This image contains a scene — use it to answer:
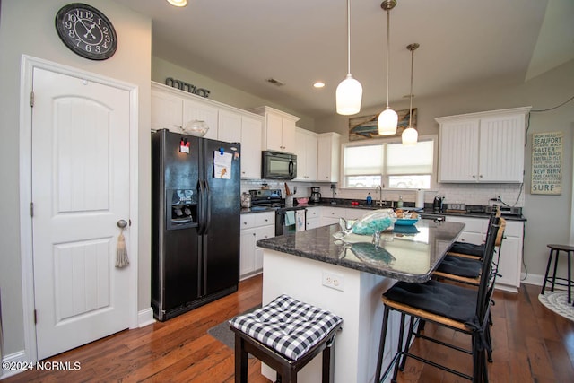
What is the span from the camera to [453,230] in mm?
2289

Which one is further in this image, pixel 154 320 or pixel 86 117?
pixel 154 320

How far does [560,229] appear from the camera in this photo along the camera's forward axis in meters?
3.40

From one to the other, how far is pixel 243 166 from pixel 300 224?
1.38 metres

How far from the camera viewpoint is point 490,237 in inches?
47.9

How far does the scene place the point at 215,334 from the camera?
224 cm

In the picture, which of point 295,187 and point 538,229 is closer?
point 538,229

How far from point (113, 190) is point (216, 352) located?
154cm

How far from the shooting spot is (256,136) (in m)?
3.89

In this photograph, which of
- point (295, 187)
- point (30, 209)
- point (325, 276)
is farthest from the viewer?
point (295, 187)

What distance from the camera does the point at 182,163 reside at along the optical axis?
2.52m

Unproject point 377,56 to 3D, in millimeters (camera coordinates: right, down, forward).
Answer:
(1009, -1506, 2938)

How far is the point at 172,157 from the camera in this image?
8.04 ft

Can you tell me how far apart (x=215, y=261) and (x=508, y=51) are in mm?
3837

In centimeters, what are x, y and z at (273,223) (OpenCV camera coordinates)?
(-20, 47, 382)

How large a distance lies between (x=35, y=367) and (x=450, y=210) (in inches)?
193

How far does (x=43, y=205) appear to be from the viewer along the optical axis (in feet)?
6.07

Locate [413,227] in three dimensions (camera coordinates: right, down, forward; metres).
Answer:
(1.15, 0.33, 2.40)

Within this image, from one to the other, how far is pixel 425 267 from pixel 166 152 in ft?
7.33

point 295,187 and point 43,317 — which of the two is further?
point 295,187

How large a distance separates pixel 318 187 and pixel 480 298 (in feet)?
14.7

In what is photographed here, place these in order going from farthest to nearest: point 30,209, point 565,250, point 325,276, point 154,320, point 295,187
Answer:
point 295,187 > point 565,250 > point 154,320 > point 30,209 > point 325,276

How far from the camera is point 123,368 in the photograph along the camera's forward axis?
1806 millimetres
